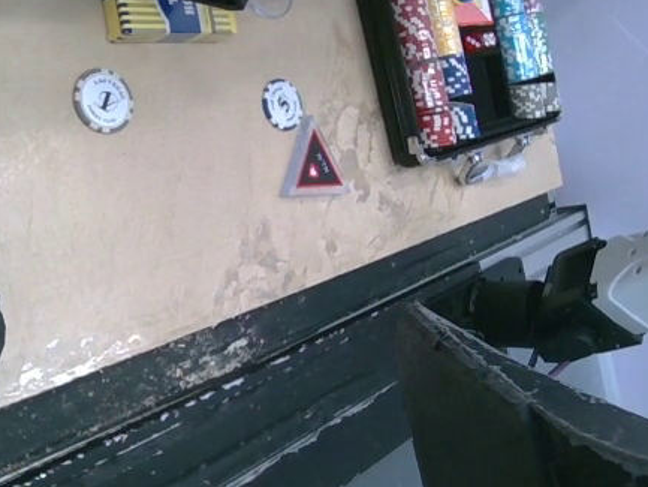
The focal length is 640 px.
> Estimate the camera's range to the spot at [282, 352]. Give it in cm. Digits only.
47.7
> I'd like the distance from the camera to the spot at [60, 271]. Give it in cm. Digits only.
35.2
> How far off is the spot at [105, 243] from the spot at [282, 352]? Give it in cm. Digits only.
16.4
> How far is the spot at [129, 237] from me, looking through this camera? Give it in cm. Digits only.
38.6
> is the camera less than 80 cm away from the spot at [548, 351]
Yes.
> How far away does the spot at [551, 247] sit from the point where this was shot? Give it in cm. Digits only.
80.9
